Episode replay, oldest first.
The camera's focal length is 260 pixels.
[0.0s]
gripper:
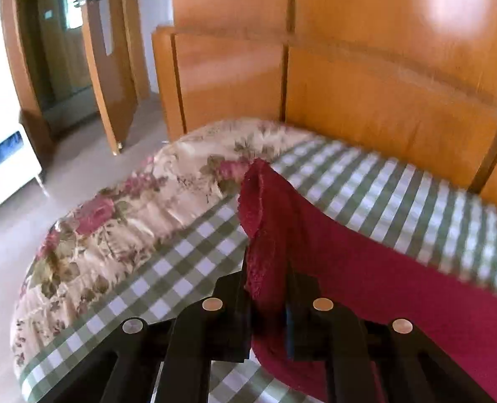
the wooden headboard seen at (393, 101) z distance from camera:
336 millimetres.
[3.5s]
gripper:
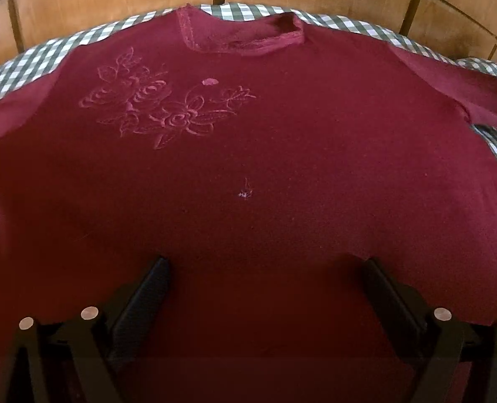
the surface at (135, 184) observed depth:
110 millimetres.
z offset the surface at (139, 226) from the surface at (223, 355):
24 millimetres.
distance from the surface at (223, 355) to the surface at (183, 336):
15 millimetres.
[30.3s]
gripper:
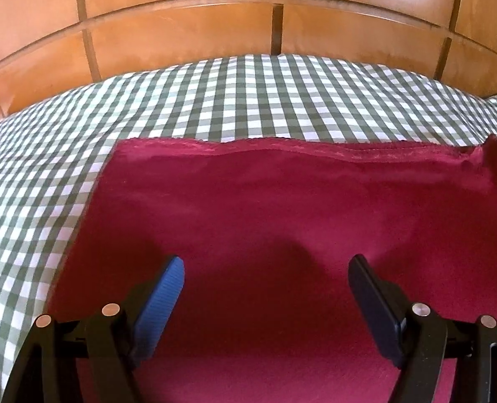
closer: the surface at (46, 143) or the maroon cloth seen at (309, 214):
The maroon cloth seen at (309, 214).
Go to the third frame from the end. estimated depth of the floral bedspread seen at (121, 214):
251 millimetres.
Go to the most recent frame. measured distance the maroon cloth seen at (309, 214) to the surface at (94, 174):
217 millimetres.
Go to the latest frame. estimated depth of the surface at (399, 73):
371 millimetres.
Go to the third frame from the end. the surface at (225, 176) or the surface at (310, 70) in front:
The surface at (225, 176).
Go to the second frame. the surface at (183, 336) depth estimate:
79 millimetres.
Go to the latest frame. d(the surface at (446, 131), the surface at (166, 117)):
386 millimetres.
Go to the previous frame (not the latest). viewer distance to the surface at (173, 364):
72 millimetres.
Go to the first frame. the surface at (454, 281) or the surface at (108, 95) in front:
The surface at (454, 281).
